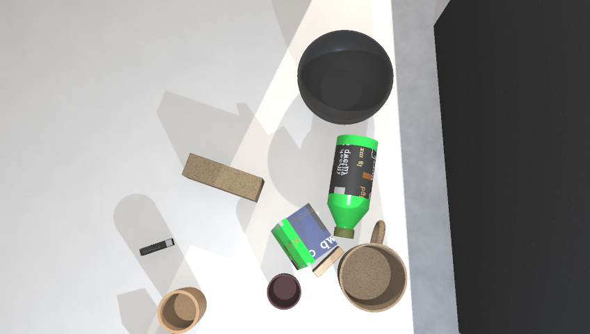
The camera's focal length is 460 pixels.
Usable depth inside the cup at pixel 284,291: 6 cm
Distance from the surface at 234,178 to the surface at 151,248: 17 cm
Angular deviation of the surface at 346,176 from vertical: 68 degrees
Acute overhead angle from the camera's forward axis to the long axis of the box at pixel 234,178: 70 degrees
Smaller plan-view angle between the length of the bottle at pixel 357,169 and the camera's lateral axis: 81 degrees
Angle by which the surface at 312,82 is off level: 41 degrees
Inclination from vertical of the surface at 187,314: 90 degrees
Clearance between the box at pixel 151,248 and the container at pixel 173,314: 7 cm
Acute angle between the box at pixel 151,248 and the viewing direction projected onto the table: 72 degrees
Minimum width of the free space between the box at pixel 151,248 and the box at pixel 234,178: 10 cm
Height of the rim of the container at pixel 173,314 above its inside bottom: 7 cm
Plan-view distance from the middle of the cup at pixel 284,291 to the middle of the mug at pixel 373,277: 12 cm
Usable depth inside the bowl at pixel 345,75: 6 cm
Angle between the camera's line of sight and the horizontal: 81 degrees
